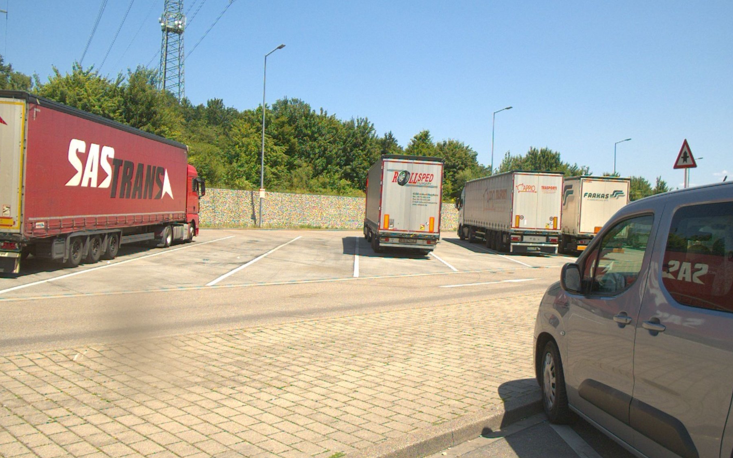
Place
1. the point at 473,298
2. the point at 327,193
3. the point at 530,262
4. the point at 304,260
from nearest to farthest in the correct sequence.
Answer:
the point at 473,298 < the point at 304,260 < the point at 530,262 < the point at 327,193

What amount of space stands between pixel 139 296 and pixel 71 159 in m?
5.65

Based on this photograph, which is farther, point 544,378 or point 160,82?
point 160,82

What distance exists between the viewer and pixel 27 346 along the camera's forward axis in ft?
25.2

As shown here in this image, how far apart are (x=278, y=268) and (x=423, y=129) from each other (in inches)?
2055

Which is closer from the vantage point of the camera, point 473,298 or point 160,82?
point 473,298

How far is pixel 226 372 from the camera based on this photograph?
6.13 metres

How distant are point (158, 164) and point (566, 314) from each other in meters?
21.4

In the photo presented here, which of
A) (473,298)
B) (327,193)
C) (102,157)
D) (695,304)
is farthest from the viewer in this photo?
(327,193)

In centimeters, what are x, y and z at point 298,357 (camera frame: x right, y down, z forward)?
(-71, 127, 679)

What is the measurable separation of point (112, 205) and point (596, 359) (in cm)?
1804

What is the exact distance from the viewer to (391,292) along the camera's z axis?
48.2 ft

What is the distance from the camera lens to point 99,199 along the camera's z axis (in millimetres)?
18797

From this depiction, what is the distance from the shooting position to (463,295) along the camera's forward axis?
13895mm

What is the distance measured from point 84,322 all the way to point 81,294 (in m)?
4.13

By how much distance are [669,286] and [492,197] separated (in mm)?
33445

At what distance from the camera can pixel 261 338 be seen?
7774mm

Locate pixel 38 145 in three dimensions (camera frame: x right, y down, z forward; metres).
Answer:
(-7.58, -1.83, 15.14)

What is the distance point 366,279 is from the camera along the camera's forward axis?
18119 mm

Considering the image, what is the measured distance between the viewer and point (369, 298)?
1302 cm

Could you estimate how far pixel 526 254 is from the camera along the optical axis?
108ft

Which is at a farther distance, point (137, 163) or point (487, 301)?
point (137, 163)

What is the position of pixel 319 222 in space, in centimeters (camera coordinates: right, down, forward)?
(-381, -53, 5269)
